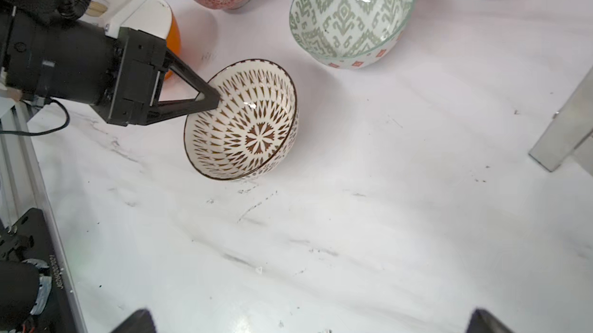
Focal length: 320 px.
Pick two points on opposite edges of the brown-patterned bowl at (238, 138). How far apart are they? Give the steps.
Actual span ≈ 10.7 cm
Edge pixels: (241, 61), (241, 179)
Span in the image = 179 - 61 = 118 px
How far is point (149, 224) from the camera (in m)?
0.344
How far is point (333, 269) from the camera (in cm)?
26.7
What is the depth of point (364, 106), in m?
0.316
